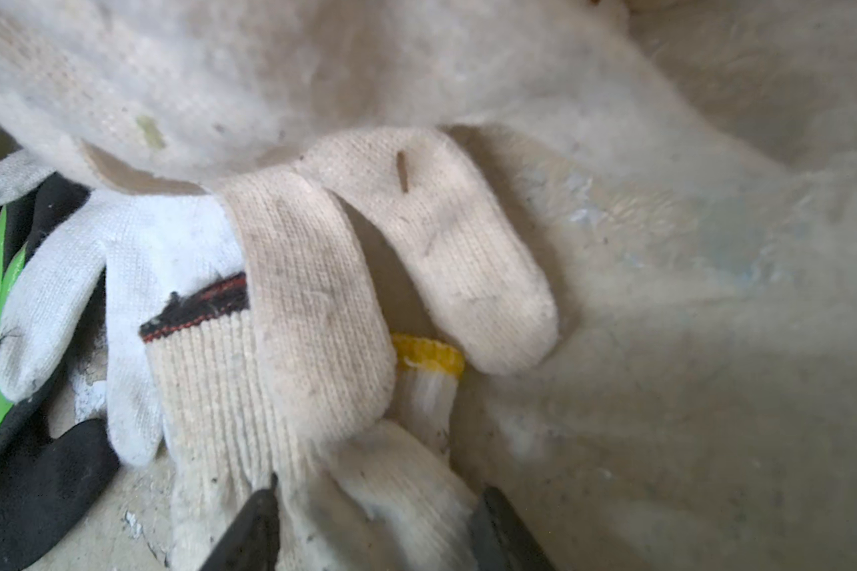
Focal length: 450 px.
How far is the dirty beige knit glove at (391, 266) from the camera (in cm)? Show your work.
True size ≈ 6.2 cm
Opposite edges: (255, 318), (508, 222)
Size in the image = sqrt((508 - 255)^2 + (318 - 222)^2) = 271 px
Depth = focal length * true size / size in the image = 450 * 6.2 / 271 = 10.3 cm
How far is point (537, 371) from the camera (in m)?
0.10
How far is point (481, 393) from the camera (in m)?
0.11
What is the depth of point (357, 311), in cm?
10.5
